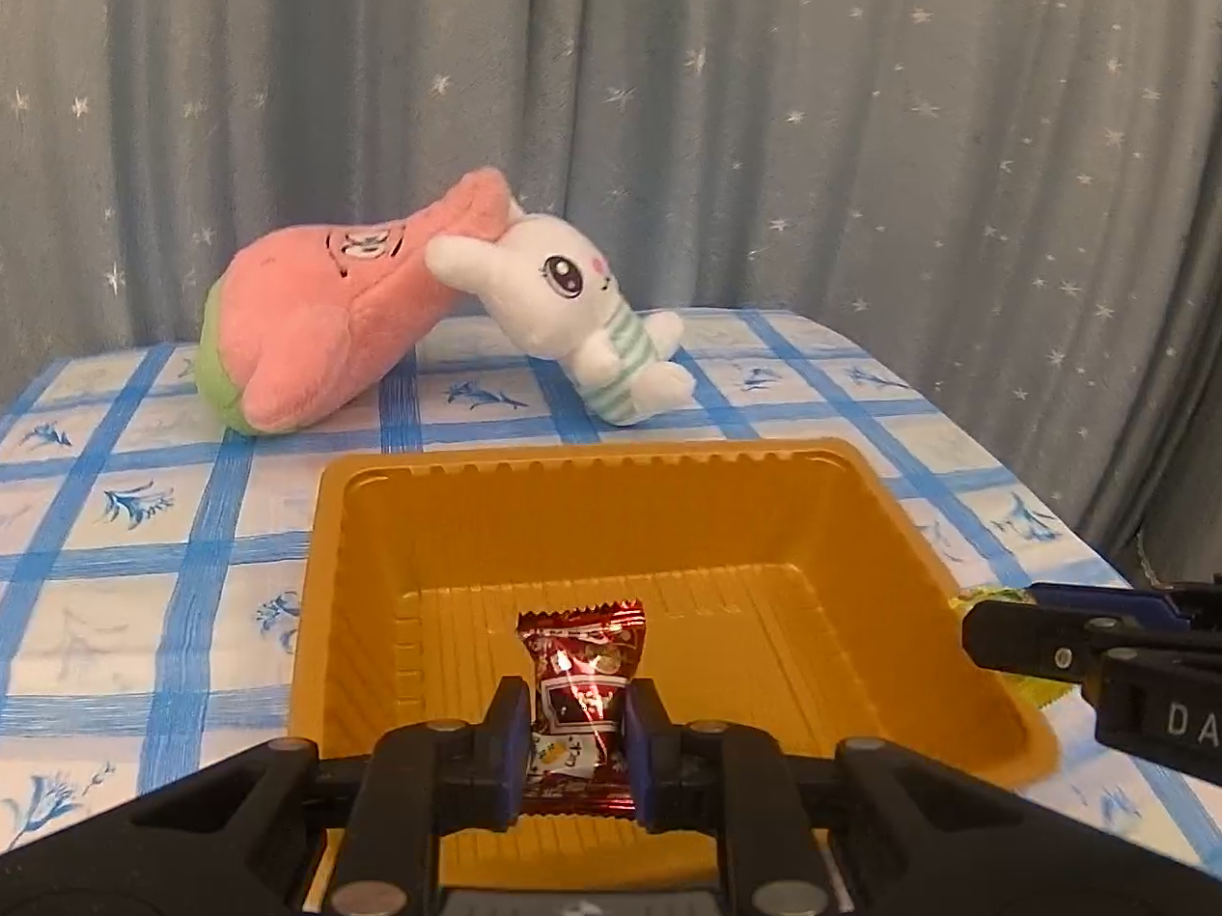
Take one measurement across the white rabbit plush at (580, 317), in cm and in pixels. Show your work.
Actual size ≈ 16.2 cm
Edge pixels: (491, 241), (684, 406)
Apparent size = sqrt((684 - 491)^2 + (406 - 241)^2) = 254 px
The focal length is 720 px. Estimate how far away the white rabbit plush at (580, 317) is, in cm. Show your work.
Distance from the camera = focal length * actual size / apparent size = 720 * 16.2 / 254 = 45.9 cm
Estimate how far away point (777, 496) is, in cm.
36.5
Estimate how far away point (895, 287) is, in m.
0.790
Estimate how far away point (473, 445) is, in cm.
46.8
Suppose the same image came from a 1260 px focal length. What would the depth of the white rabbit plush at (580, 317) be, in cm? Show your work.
Distance from the camera = focal length * actual size / apparent size = 1260 * 16.2 / 254 = 80.4 cm
